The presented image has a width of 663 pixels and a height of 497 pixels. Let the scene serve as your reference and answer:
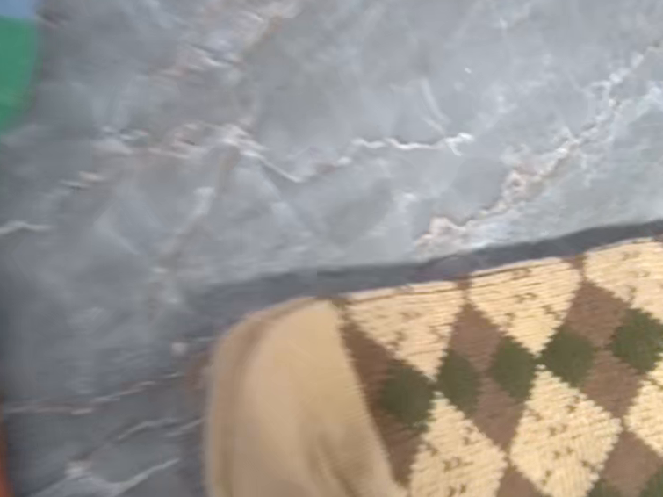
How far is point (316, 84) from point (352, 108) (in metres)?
0.010

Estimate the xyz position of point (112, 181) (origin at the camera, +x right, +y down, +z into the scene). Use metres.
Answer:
(-0.049, -0.013, 0.138)

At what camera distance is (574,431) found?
0.489 feet

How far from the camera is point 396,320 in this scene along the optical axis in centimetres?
14.5

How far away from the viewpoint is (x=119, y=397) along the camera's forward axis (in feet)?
0.441

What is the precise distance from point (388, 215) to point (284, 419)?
5.3cm

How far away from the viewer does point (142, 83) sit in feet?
0.462

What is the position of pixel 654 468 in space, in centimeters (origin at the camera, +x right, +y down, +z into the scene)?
(8.7, 5.6, 15.1)

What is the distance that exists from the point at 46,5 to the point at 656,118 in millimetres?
155

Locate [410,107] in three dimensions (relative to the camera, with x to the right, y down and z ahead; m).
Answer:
(0.020, -0.032, 0.152)

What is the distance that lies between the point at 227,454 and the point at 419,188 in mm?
76

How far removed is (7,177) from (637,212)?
157 millimetres

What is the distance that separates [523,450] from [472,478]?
0.050ft

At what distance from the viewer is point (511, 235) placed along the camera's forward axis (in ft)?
0.508

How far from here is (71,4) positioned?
0.140 meters

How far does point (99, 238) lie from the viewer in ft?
0.448

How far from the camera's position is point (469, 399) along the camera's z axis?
145 millimetres

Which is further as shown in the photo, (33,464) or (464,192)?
(464,192)

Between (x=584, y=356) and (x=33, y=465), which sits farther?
(x=584, y=356)

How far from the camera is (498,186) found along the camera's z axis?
155 millimetres

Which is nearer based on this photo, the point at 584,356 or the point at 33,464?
the point at 33,464
